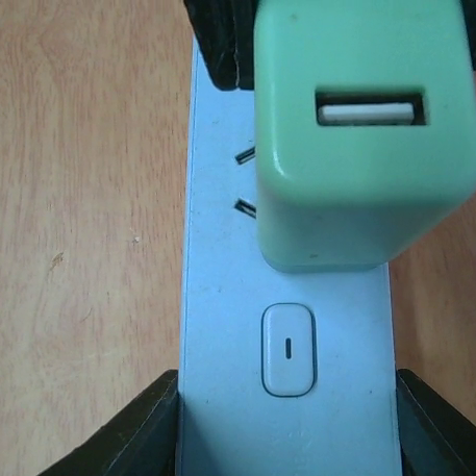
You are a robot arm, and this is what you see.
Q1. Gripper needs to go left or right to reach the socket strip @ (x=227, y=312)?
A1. left

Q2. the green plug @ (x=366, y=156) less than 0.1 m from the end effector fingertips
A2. yes

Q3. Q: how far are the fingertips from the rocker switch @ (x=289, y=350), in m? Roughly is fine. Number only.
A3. 0.02

